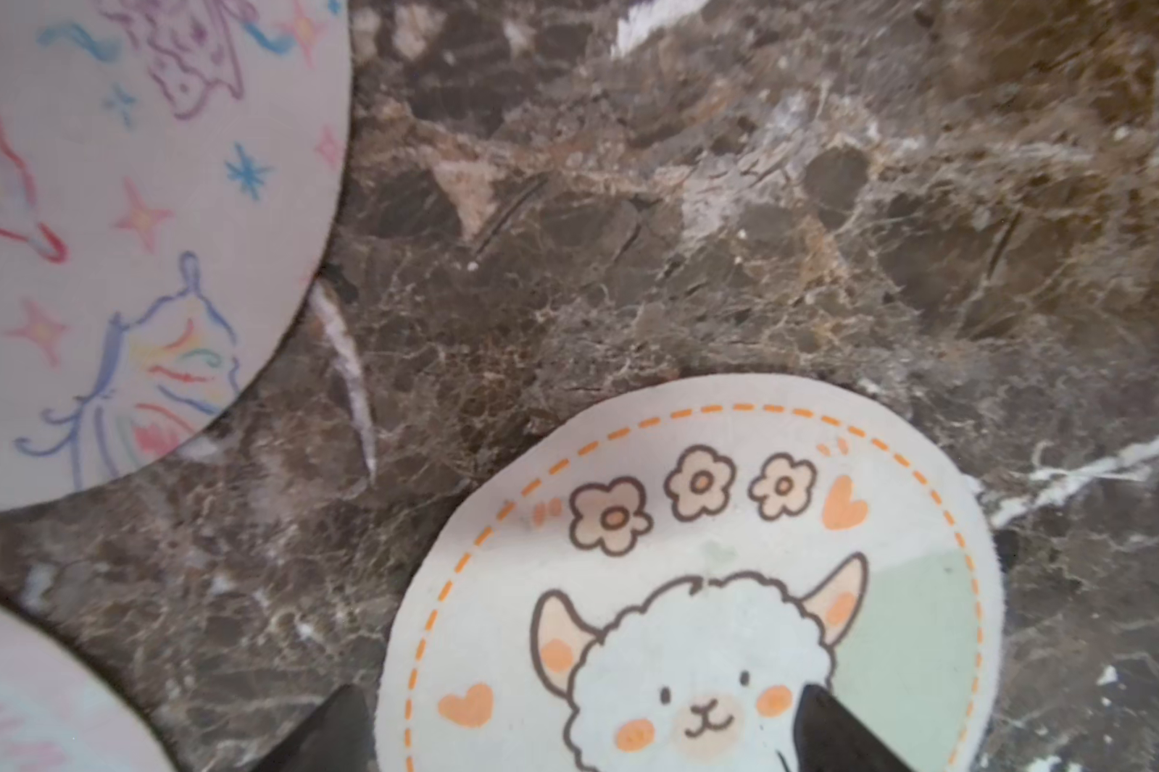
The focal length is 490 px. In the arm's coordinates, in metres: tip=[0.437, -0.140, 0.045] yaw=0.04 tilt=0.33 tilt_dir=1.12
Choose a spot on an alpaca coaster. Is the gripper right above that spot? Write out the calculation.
Alpaca coaster: at (696, 639)
Spot straight below the gripper: (565, 623)
Gap right in the picture ≈ 0.035 m
Gap up in the picture ≈ -0.008 m
Picture right, in the arm's axes = (cos(yaw), sin(yaw)) = (cos(0.04), sin(0.04)) = (0.999, 0.040)
Picture up, in the arm's axes = (-sin(yaw), cos(yaw)) = (-0.040, 0.999)
Move = gap right × picture right + gap up × picture up = 0.035 × (0.999, 0.040) + (-0.008) × (-0.040, 0.999) = (0.035, -0.007) m
New position = tip + move = (0.437, -0.140) + (0.035, -0.007) = (0.472, -0.147) m
Distance to move = √(0.035² + (-0.007)²) = 0.036 m
Lined up (within 0.02 m)? 0.036 ≥ 0.02, so no
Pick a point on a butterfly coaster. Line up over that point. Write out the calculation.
Butterfly coaster: at (87, 225)
Spot straight below the gripper: (565, 623)
Gap right in the picture ≈ -0.091 m
Gap up in the picture ≈ 0.087 m
Picture right, in the arm's axes = (cos(yaw), sin(yaw)) = (cos(0.04), sin(0.04)) = (0.999, 0.040)
Picture up, in the arm's axes = (-sin(yaw), cos(yaw)) = (-0.040, 0.999)
Move = gap right × picture right + gap up × picture up = -0.091 × (0.999, 0.040) + 0.087 × (-0.040, 0.999) = (-0.094, 0.083) m
New position = tip + move = (0.437, -0.140) + (-0.094, 0.083) = (0.343, -0.057) m
Distance to move = √((-0.094)² + 0.083²) = 0.125 m
Lined up before moving (within 0.02 m)? 0.125 ≥ 0.02, so no
